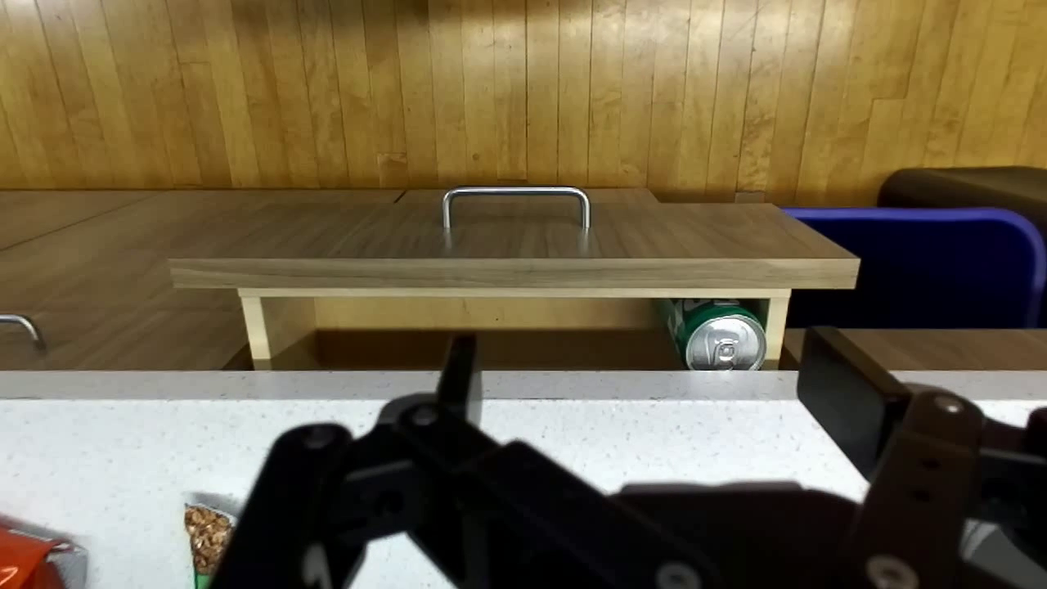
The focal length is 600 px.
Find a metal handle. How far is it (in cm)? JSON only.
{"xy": [467, 191], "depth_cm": 43.1}
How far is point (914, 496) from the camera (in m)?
0.09
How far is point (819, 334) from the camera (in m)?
0.15
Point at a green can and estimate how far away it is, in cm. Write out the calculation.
Position in the image: (717, 334)
Edge pixels: (671, 334), (765, 334)
Size in pixels = 765 - 671 = 94 px
Real size: about 6.1 cm
Distance from the camera = focal length * real size / size in pixels = 600 * 6.1 / 94 = 38.9 cm
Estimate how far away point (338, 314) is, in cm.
49.8
